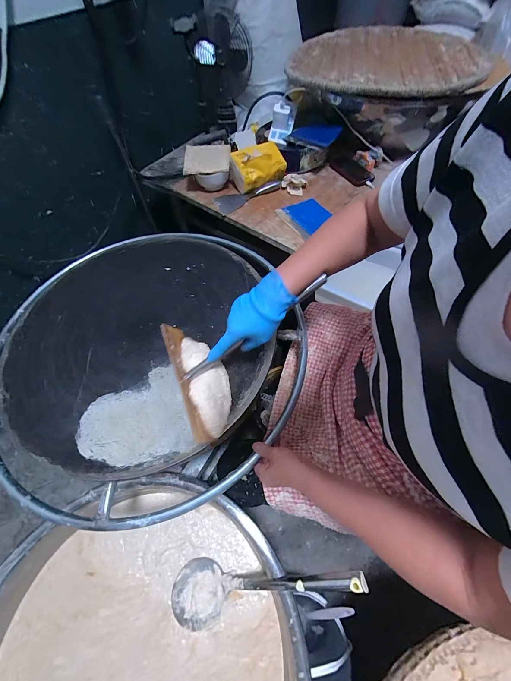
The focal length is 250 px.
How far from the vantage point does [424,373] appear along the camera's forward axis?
0.24 m

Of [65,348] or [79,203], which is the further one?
[79,203]

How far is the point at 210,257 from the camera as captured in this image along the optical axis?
0.64 m

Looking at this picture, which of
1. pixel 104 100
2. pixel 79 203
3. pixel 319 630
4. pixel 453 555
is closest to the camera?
pixel 453 555

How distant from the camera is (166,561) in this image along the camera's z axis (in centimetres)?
53.2

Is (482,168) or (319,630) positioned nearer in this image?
(482,168)

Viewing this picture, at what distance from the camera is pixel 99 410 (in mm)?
462

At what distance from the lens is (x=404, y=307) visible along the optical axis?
0.889 feet

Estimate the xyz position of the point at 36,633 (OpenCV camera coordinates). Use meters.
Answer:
(-0.418, 0.560, 0.477)

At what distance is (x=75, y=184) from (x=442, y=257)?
1.16 m

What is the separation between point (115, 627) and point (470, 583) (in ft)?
2.05

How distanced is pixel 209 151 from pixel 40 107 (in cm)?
49.6

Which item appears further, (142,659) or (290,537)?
(290,537)

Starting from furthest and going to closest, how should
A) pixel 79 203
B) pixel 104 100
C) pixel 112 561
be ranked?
pixel 79 203
pixel 104 100
pixel 112 561

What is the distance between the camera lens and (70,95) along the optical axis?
0.75 meters

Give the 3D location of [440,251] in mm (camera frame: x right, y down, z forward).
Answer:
(178, -86, 240)

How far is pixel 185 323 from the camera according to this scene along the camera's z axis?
548 millimetres

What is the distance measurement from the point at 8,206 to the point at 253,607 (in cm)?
123.7

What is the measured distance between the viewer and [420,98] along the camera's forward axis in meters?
0.67

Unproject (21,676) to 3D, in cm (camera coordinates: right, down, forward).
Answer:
(-42.3, 60.9, 45.2)

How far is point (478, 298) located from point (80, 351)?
0.63 metres

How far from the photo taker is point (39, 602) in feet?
1.64

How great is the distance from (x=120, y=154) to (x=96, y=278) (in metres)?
0.62
